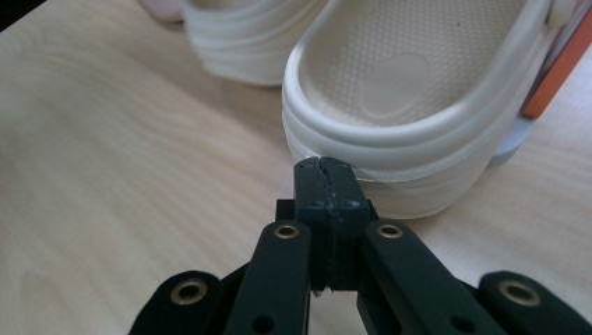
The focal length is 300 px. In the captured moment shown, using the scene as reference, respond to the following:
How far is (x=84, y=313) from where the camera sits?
0.154 metres

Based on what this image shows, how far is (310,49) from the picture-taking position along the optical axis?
0.130 meters

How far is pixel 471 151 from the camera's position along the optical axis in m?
0.096

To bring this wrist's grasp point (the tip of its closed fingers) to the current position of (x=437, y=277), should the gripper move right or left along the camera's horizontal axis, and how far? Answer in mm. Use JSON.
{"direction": "right", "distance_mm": 18}

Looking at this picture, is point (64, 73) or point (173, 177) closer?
point (173, 177)

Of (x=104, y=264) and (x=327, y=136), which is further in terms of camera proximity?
(x=104, y=264)

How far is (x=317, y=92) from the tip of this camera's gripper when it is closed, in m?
0.046

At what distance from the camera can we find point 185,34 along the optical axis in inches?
10.40

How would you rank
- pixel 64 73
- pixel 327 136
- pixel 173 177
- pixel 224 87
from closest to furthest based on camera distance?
pixel 327 136
pixel 173 177
pixel 224 87
pixel 64 73

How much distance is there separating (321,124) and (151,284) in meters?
0.122

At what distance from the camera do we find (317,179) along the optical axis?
93 mm

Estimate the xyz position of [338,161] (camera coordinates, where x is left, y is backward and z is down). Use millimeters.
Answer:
(-15, -105, -2)

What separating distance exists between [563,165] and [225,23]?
0.174 m

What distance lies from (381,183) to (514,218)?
7.4cm

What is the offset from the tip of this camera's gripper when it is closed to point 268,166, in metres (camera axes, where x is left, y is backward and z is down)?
(0.024, -0.062, -0.007)

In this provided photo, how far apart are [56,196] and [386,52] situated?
0.221 metres

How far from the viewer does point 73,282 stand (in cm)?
16.4

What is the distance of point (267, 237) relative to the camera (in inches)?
2.77

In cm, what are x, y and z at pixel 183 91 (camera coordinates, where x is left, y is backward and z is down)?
(8.3, -22.5, -5.6)

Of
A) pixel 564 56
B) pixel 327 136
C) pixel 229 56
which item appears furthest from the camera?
pixel 229 56

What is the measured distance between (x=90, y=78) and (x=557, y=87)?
1.060 ft

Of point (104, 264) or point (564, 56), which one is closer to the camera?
point (564, 56)

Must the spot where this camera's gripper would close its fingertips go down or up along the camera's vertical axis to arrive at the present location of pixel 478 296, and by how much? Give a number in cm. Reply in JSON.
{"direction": "down", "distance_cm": 1.8}

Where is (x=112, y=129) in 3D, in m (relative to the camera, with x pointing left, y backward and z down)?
(0.134, -0.222, -0.028)

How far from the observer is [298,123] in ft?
0.370

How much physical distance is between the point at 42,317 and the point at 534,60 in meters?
0.243

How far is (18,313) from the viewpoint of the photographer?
16.2 centimetres
